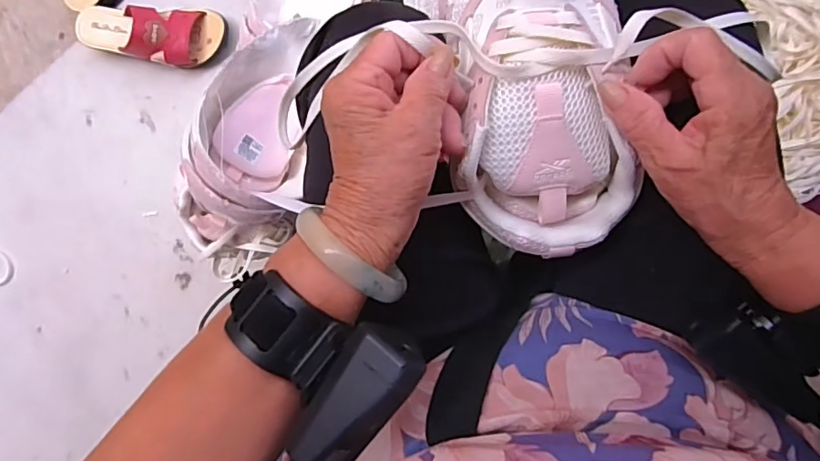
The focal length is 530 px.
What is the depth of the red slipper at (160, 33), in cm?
78.8
